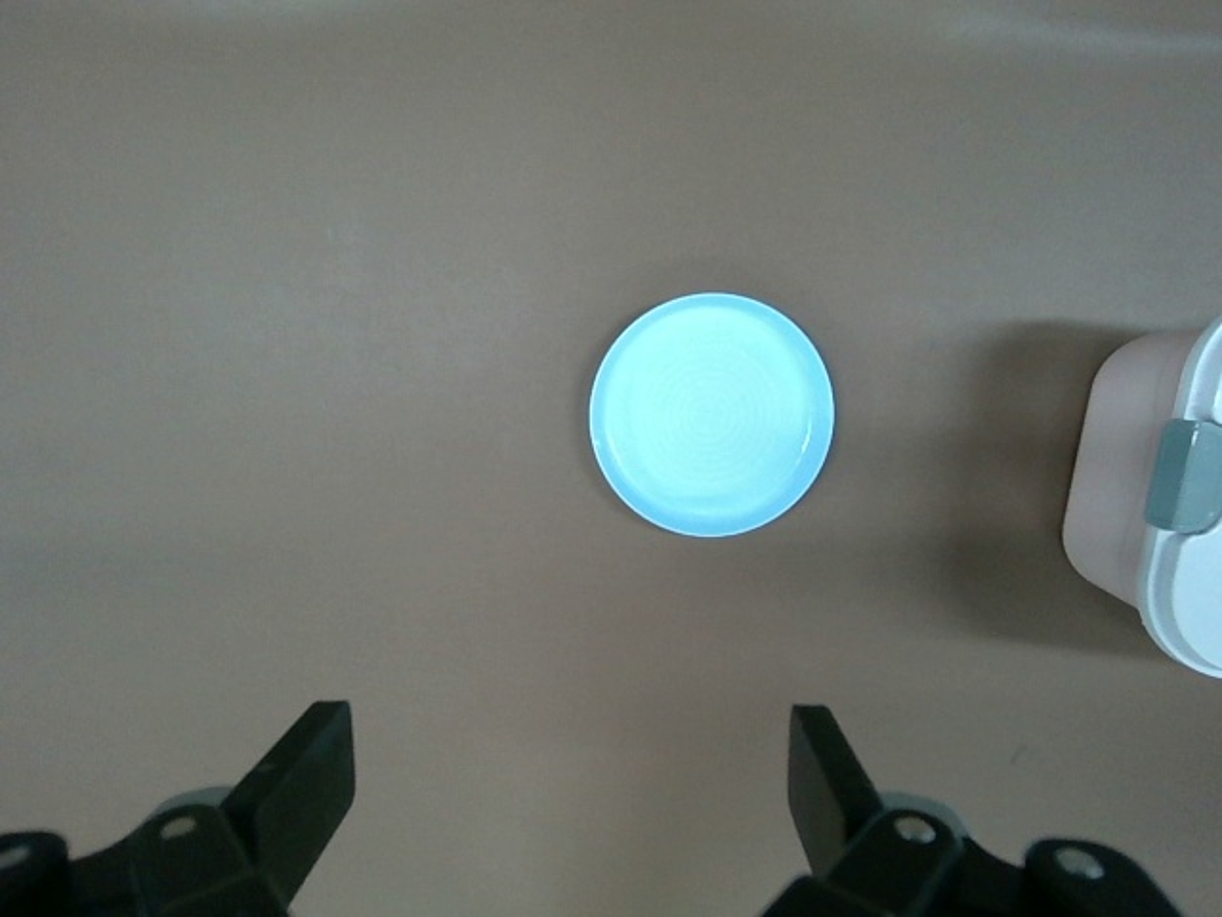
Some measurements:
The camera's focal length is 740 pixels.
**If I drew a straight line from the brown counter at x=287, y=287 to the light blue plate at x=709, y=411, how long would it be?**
13.6 inches

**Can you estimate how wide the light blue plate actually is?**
7.4 inches

